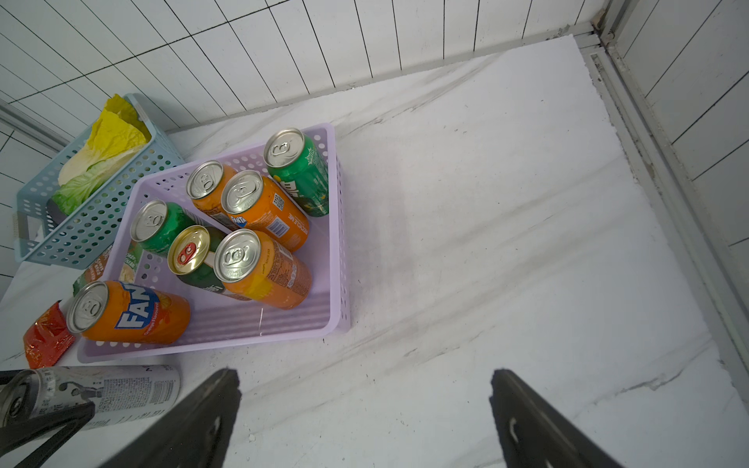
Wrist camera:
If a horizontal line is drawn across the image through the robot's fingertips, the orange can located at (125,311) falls above it.
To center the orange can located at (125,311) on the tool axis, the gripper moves 27.7 cm left and 12.1 cm down.
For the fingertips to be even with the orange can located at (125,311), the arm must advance 16.7 cm.
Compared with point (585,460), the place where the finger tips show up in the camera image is higher.
